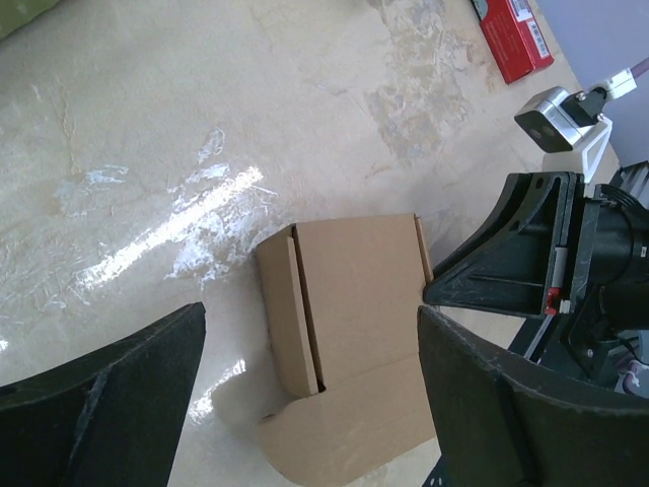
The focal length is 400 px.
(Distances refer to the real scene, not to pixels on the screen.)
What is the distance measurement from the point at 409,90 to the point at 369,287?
238 millimetres

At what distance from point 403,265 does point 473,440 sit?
0.197 m

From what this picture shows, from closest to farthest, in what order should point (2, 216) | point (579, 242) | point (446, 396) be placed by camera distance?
point (446, 396)
point (2, 216)
point (579, 242)

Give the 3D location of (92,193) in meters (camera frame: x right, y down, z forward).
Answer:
(-0.151, -0.034, 0.248)

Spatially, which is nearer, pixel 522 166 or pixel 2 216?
pixel 2 216

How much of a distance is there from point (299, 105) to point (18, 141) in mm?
198

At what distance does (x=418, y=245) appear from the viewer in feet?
0.967

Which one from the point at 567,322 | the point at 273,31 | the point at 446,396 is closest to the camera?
the point at 446,396

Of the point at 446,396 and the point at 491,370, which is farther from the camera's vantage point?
the point at 446,396

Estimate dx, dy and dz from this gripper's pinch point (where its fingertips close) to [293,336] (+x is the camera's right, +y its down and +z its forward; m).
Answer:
(-0.015, 0.032, 0.101)

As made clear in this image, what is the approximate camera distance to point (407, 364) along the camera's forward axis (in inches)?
10.63

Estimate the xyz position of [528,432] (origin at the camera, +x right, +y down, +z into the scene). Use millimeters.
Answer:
(33, 31, 66)

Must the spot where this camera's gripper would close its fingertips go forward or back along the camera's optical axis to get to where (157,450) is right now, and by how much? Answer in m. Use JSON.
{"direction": "back", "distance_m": 0.042}

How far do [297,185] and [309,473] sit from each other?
20.5cm

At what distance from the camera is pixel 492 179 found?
0.447 metres

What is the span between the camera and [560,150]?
0.278 meters

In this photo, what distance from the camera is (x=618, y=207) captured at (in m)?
0.275

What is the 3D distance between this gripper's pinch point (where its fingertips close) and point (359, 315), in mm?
115

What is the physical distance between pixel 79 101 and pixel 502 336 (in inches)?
16.74

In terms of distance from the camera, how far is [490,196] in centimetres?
44.1

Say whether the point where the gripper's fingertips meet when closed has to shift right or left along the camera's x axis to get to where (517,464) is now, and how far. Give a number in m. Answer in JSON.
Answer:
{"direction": "right", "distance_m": 0.041}

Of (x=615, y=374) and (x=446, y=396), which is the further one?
(x=615, y=374)

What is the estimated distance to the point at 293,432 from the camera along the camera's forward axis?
0.760 ft

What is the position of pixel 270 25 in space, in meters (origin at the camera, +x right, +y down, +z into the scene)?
(-0.052, -0.187, 0.332)

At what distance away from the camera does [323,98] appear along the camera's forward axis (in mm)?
348

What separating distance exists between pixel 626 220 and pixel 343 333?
0.699 ft

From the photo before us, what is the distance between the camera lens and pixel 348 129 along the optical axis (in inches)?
14.03
